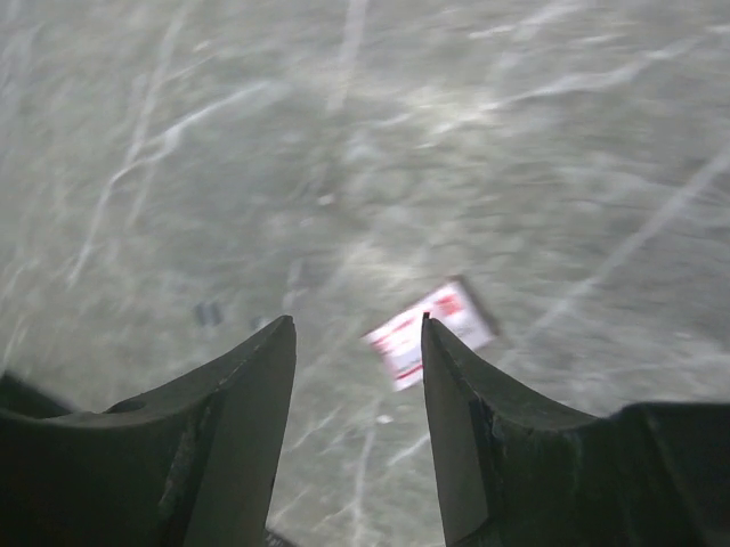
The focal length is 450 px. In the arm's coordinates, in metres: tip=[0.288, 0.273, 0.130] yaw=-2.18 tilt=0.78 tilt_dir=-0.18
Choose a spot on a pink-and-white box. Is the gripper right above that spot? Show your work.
Pink-and-white box: pixel (449, 304)
Going straight down, the gripper lands at: (442, 269)
Gap right in the image ≈ 0.008 m
Gap up in the image ≈ -0.018 m
Image right, in the arm's axes = (cos(yaw), sin(yaw)) = (cos(-2.18), sin(-2.18)) = (-0.572, -0.820)
Image up, in the arm's axes = (-sin(yaw), cos(yaw)) = (0.820, -0.572)
Move = gap right × image right + gap up × image up = 0.008 × (-0.572, -0.820) + (-0.018) × (0.820, -0.572) = (-0.019, 0.004) m
Goal = tip + move = (0.288, 0.273) + (-0.019, 0.004) = (0.269, 0.277) m
Distance to move = √((-0.019)² + 0.004²) = 0.019 m
Lined up (within 0.02 m)? 0.019 < 0.02, so yes
